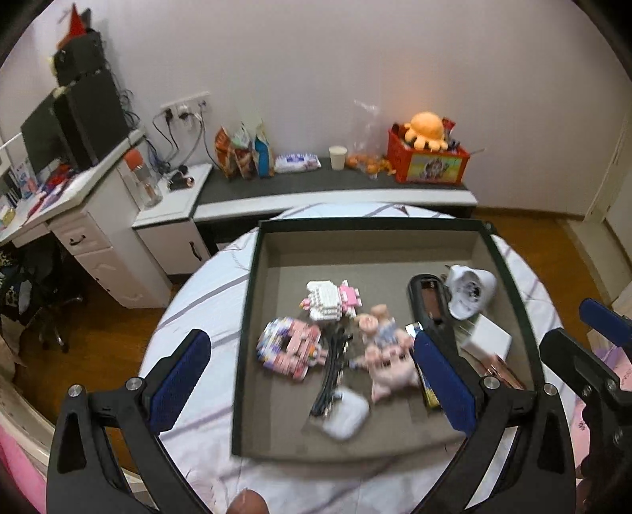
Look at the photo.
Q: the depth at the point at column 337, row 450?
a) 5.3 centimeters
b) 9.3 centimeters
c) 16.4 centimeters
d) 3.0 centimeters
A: c)
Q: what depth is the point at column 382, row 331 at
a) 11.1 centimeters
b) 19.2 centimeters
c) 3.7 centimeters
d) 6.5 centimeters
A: b)
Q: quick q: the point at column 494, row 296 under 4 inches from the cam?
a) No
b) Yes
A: a)
